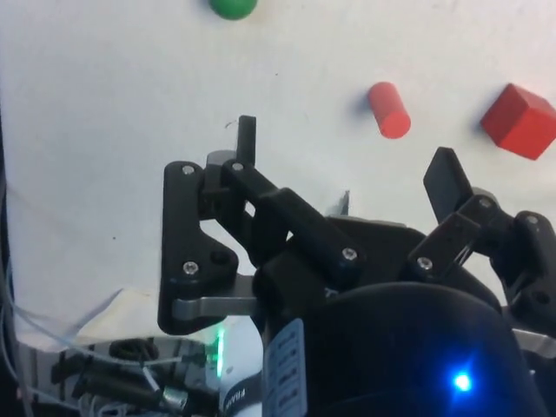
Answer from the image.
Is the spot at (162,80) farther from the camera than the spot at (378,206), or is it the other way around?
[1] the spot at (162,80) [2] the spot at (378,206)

2

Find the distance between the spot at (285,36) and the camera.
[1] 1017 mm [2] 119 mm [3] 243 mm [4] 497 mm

4

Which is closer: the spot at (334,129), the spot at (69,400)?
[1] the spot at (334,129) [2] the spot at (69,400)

1

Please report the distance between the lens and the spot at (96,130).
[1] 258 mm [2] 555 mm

2

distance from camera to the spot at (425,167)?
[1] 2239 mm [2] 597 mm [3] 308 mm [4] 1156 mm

2

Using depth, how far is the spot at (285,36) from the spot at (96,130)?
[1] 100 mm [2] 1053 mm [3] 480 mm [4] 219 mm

4

